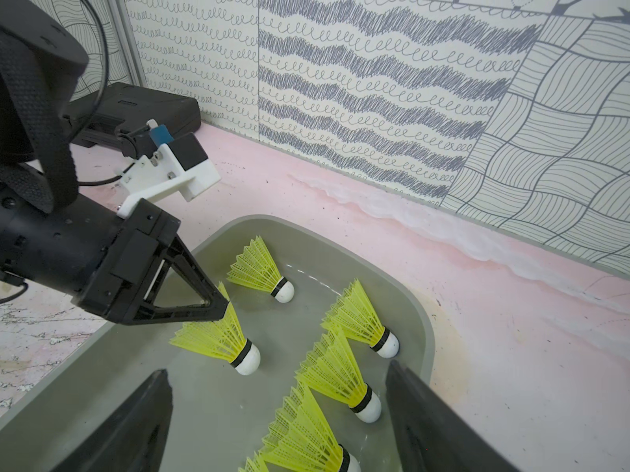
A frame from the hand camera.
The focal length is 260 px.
Question: Does the shuttlecock at 253,272 lie on the left-hand or right-hand side of the gripper?
Answer: left

Question: How far should I advance the hand so its fingertips are level with the shuttlecock at 253,272?
Answer: around 19.8 cm

